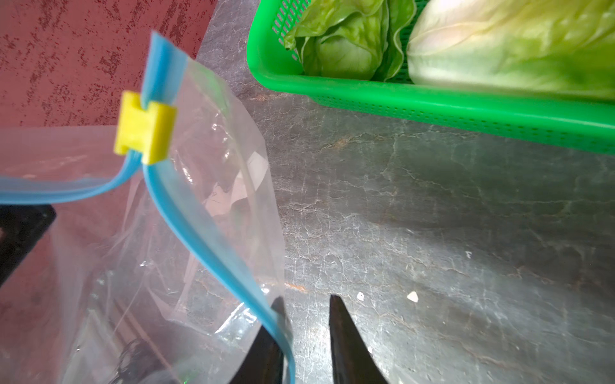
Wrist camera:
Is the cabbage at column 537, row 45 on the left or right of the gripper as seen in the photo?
Right!
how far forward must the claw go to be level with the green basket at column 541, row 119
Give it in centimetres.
Looks like 5.1 cm.
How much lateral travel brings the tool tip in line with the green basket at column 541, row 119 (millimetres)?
120 mm to the right to line up with the green basket at column 541, row 119.
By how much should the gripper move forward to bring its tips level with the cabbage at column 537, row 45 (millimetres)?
Around 81 mm to go.
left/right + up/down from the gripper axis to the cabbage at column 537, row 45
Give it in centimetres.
To center the cabbage at column 537, row 45 on the tool axis, the gripper moves 13.1 cm to the right and 10.1 cm up.
